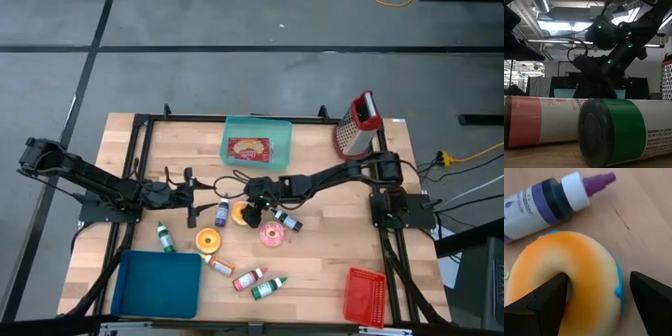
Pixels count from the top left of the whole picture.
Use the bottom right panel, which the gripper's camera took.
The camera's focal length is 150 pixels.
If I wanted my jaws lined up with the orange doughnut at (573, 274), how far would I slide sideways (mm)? left: 19
